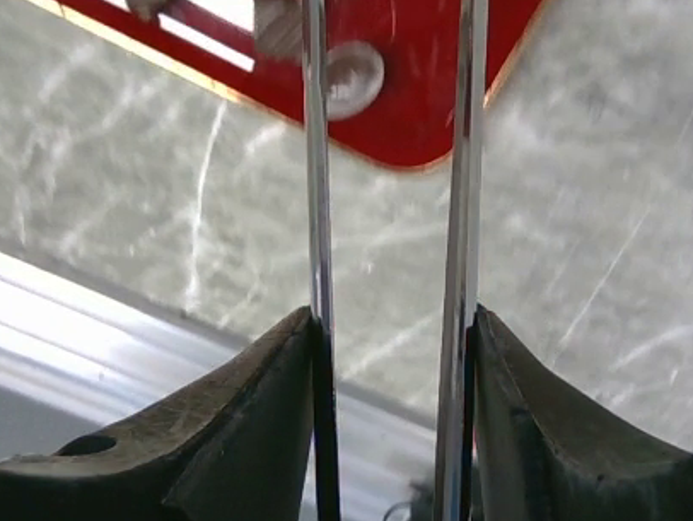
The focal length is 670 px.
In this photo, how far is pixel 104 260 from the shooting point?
1.199 ft

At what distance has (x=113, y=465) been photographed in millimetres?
70

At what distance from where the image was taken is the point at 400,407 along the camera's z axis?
392mm

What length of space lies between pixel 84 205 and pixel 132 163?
37 millimetres

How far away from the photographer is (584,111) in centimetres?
29.4

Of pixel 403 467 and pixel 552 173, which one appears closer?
pixel 552 173

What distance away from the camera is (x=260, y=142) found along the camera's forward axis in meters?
0.322

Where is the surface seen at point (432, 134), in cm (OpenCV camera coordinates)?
(3.9, -5.7, 30.2)

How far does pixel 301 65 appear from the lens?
11.34 inches

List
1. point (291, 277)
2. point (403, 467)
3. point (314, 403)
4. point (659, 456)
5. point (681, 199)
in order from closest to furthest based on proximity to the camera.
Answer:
point (659, 456) → point (314, 403) → point (681, 199) → point (291, 277) → point (403, 467)

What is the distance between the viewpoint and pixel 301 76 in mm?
294

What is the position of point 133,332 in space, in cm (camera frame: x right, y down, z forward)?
(-11.6, 3.9, 38.6)

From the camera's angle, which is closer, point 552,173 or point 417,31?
point 417,31

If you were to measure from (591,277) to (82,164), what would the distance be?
0.852ft

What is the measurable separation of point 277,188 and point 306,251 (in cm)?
3.7

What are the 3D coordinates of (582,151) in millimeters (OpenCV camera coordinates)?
(110, -51, 303)

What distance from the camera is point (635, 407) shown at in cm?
37.3

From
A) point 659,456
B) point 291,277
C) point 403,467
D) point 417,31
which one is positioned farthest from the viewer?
point 403,467

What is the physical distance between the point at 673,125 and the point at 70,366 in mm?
348

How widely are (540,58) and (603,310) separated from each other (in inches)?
5.45

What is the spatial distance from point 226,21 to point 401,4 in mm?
75

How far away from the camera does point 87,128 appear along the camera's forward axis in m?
0.330

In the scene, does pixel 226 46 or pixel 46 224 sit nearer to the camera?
pixel 226 46
